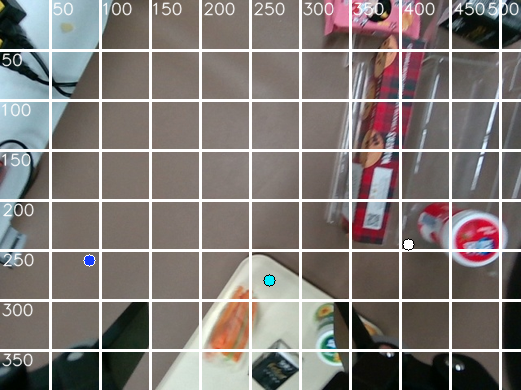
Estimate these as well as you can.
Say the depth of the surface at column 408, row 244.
48.1 centimeters
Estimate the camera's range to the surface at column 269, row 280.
51.2 centimeters
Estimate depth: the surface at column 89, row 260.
54.0 centimeters
